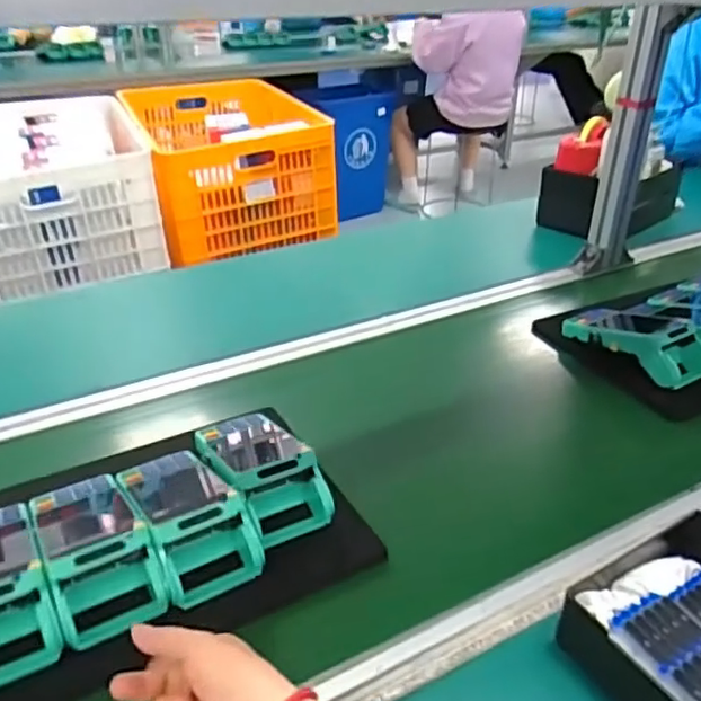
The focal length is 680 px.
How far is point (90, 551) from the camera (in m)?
0.518
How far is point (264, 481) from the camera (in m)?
0.600
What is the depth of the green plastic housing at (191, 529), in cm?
57.6
